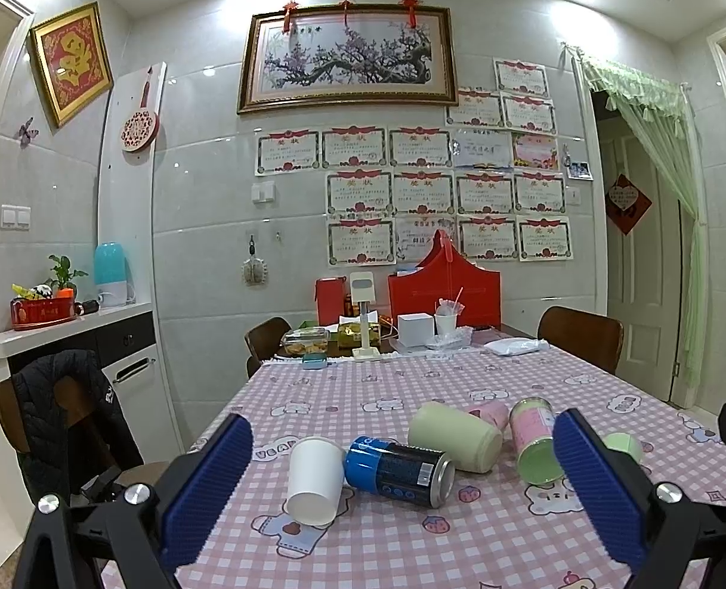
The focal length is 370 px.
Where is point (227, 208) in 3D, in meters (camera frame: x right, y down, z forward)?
(-0.581, -0.367, 1.470)

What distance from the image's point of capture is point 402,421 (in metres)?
0.587

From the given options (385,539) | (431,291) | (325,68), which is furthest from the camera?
(325,68)

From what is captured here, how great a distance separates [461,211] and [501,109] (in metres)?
0.539

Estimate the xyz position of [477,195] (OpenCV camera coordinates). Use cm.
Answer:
(47.8, -42.6, 147.2)

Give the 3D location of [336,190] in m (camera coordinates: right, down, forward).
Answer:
(-0.114, -0.425, 1.469)

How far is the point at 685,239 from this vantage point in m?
1.600

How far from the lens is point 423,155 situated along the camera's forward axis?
145.7 cm

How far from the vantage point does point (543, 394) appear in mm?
625

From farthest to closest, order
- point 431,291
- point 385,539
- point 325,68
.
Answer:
point 325,68 > point 431,291 > point 385,539

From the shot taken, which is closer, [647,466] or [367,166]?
[647,466]

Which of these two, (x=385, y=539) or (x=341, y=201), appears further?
(x=341, y=201)

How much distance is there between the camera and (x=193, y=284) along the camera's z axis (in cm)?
149.6

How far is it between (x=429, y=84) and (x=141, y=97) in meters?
1.389

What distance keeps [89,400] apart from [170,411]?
0.723m

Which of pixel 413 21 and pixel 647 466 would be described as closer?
pixel 647 466

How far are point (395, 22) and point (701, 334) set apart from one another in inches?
96.33

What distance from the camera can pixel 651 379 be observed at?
6.157 ft

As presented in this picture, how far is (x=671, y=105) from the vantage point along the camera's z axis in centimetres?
138.4

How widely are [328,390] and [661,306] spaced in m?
2.249

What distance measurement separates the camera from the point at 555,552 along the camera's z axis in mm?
242

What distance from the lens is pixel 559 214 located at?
4.854ft

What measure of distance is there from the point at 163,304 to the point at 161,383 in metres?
0.356
